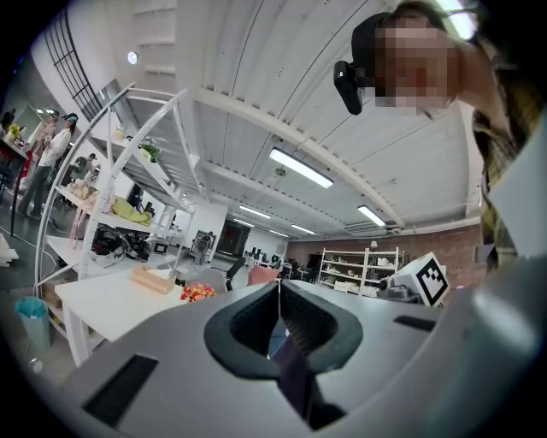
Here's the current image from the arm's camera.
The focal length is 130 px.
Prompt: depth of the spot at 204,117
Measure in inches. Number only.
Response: 67.9

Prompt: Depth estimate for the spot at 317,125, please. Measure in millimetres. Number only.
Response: 1541

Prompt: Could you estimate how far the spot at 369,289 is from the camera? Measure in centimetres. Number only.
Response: 295.6

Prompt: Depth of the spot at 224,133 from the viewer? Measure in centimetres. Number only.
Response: 203.1

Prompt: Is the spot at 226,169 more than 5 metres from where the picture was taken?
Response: no

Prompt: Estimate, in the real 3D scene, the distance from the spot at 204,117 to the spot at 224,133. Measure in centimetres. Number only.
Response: 44.8

